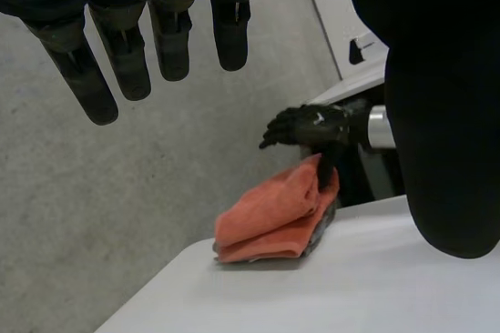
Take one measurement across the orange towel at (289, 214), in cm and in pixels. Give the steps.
Real size: about 25.4 cm
Endpoints: (218, 255), (338, 187)
Size in the image = sqrt((338 - 218)^2 + (255 - 187)^2) = 138 px
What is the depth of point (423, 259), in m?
0.460
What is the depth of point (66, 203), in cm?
72.4
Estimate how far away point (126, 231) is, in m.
0.826
